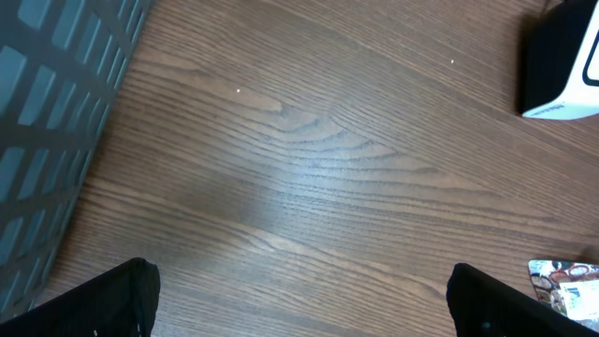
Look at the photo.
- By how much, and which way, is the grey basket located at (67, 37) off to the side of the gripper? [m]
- left: 0.104 metres
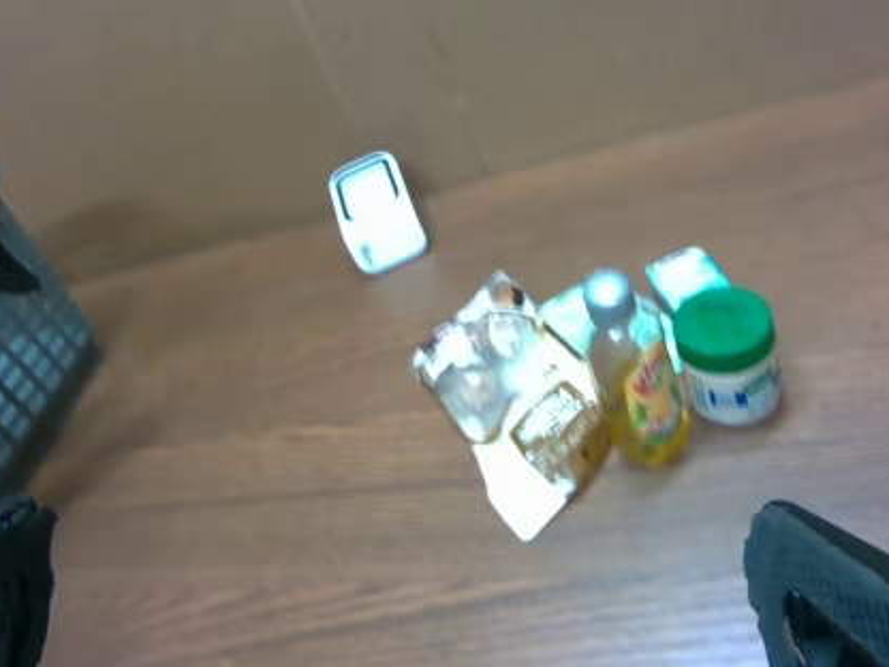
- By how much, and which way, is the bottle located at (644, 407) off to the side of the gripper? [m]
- right: 0.152 metres
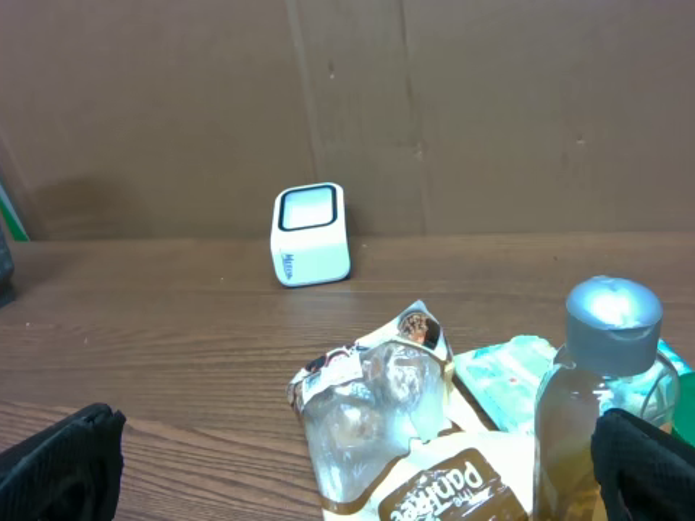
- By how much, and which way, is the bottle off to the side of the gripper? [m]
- right: 0.087 metres
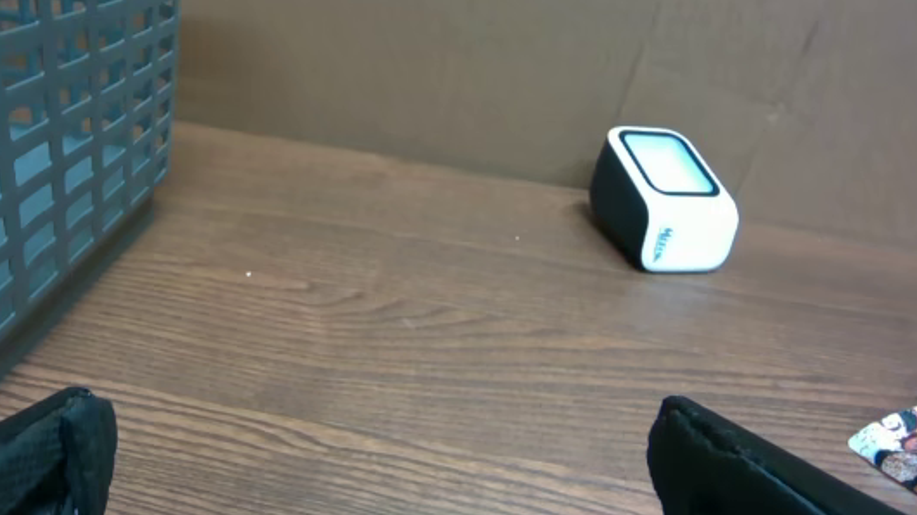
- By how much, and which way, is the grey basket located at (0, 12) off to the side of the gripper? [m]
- left: 0.154 metres
